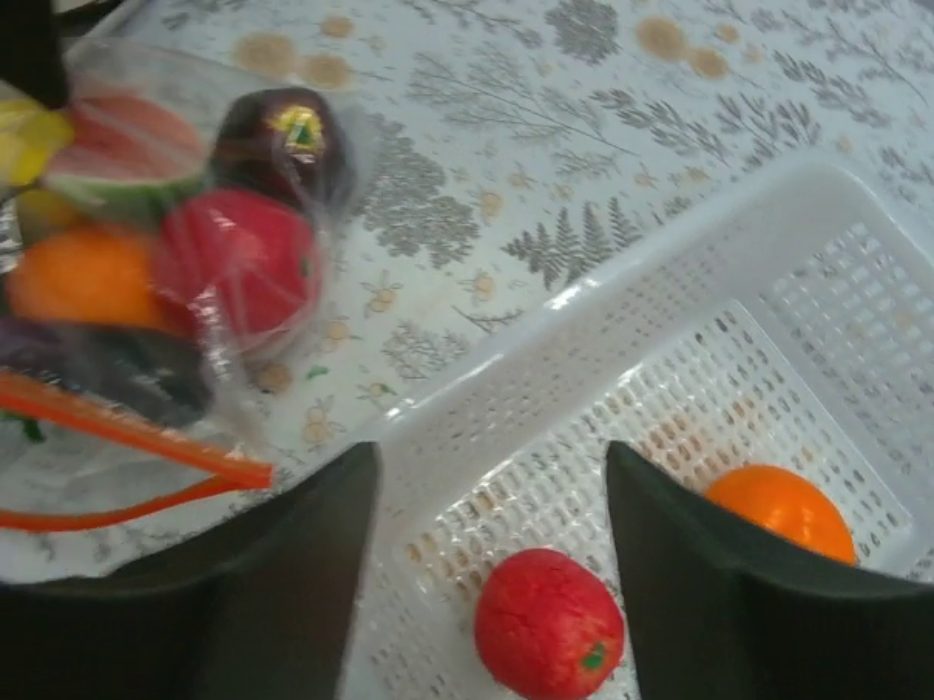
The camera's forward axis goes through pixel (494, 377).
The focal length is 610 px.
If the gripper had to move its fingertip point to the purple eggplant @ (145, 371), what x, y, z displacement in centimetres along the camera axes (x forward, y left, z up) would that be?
[9.0, 13.7, 2.2]
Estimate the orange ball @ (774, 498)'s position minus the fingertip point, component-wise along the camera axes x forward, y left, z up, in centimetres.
[16.1, -14.5, -4.3]
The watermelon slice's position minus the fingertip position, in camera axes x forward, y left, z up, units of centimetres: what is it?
[12.5, 16.5, 11.7]
